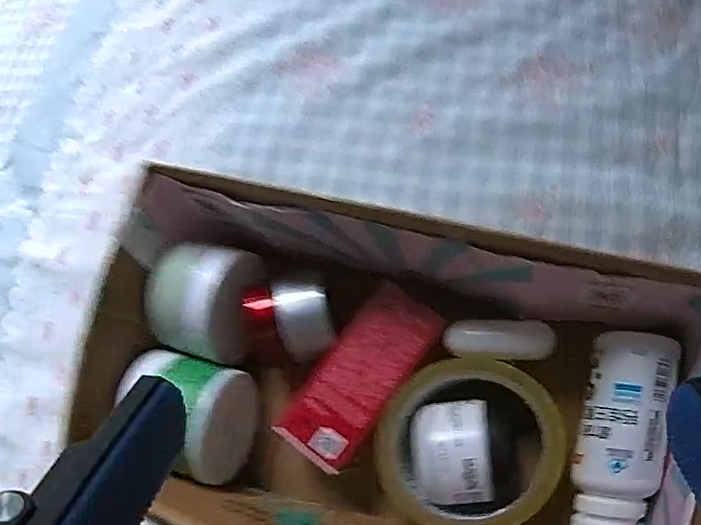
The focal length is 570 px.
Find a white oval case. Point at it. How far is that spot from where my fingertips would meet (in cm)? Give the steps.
Where the fingertips would meet: at (426, 375), depth ≈ 12.9 cm
White oval case: at (501, 339), depth ≈ 28.6 cm
Forward = object depth − fingertip depth = 28.6 − 12.9 = 15.7 cm
Right of the fingertips ≈ 4.0 cm
Down from the fingertips ≈ 2.6 cm
Straight-line distance = √(forward² + right² + down²) = √(15.7² + 4.0² + 2.6²) = 16.4 cm
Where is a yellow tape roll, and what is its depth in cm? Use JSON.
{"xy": [473, 446], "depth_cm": 25.5}
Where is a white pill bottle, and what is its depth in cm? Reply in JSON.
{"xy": [627, 432], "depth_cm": 25.0}
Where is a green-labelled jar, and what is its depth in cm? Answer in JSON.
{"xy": [204, 413], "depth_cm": 26.3}
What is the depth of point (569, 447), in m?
0.285
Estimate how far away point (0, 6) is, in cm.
50.6
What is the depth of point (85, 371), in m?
0.253
